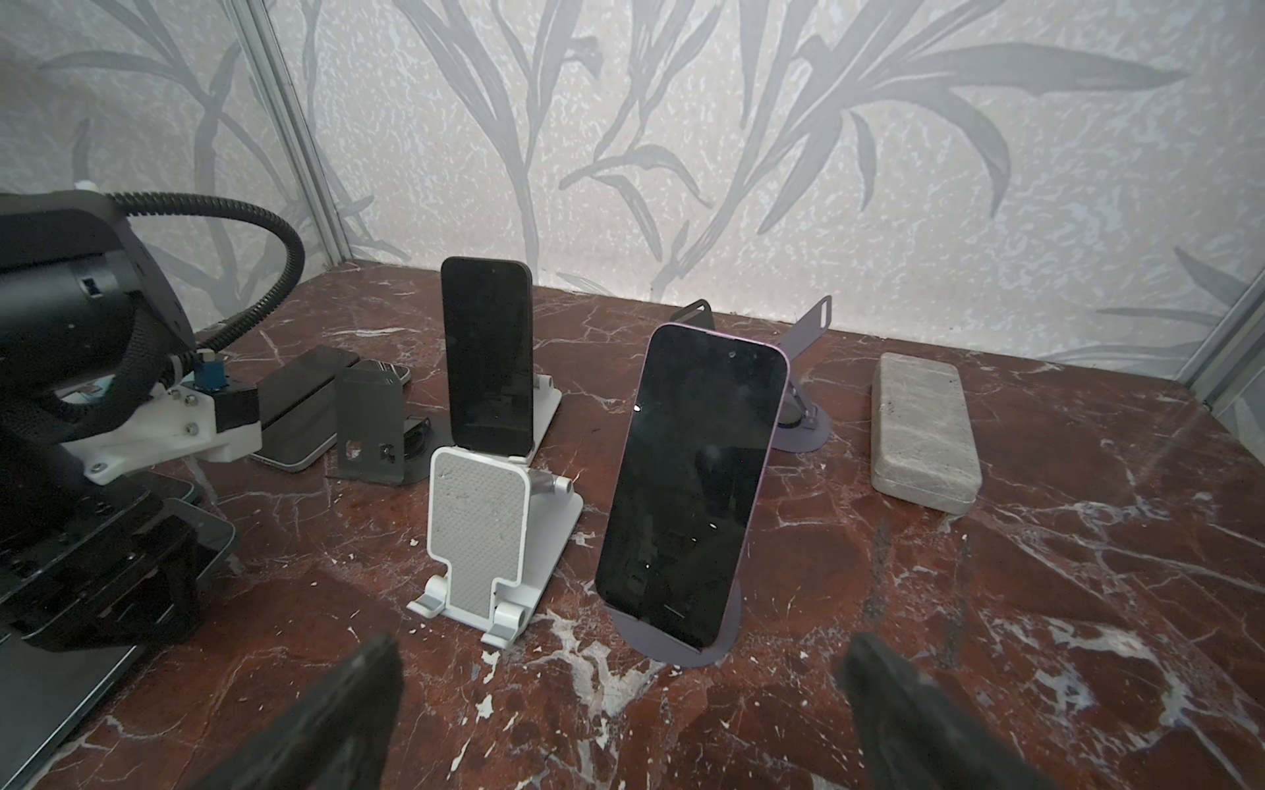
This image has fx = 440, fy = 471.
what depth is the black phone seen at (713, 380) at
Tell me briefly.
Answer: 21.8 centimeters from the camera.
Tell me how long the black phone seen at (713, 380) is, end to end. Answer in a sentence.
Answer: It's about 14.4 centimeters long.
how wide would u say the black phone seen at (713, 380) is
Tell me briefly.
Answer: 6.9 centimeters, roughly.
